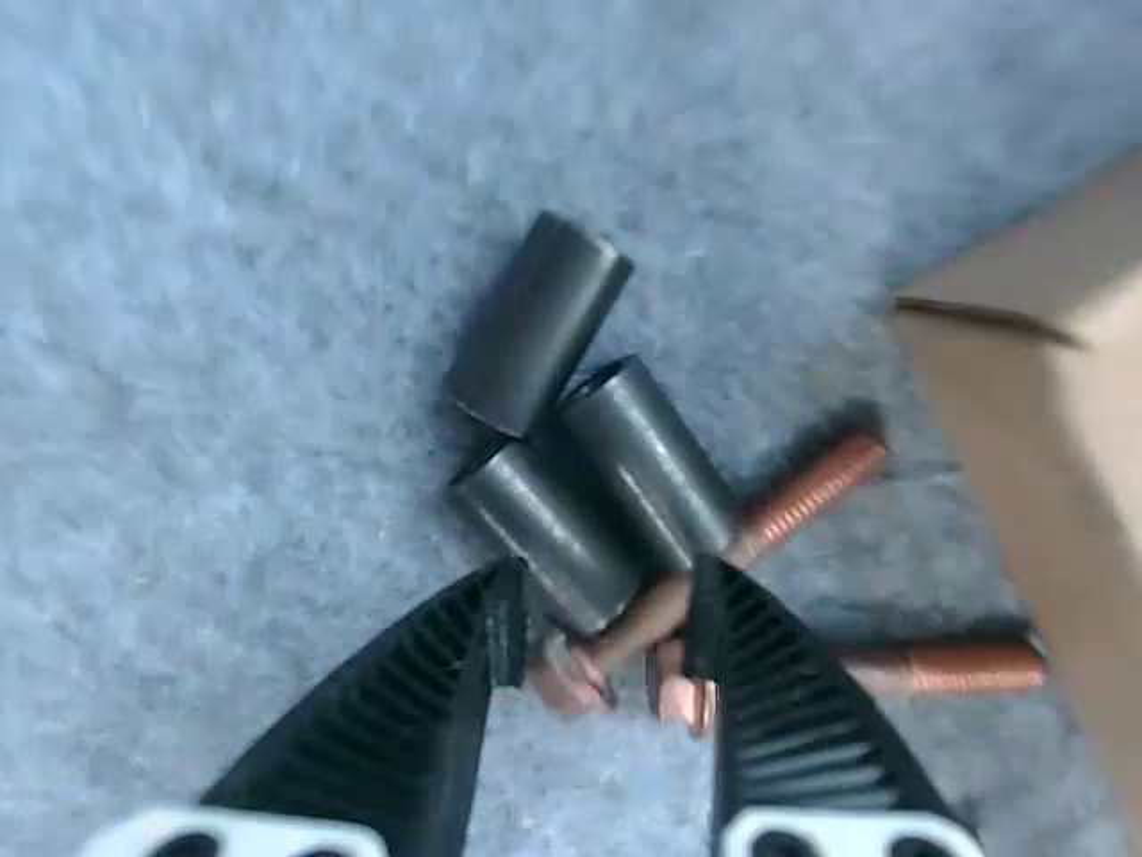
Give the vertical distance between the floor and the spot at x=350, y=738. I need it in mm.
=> Around 60 millimeters
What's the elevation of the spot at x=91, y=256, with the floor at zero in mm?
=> Around 0 millimeters
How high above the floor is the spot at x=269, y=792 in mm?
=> Around 69 millimeters
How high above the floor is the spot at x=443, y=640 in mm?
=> Around 41 millimeters
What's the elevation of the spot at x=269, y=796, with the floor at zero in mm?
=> Around 69 millimeters
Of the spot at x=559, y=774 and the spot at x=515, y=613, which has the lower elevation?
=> The spot at x=559, y=774
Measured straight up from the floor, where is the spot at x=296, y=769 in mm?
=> Around 66 millimeters
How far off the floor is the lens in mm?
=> Around 140 millimeters
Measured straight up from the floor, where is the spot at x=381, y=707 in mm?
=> Around 55 millimeters
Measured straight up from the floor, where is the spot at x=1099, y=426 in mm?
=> Around 47 millimeters
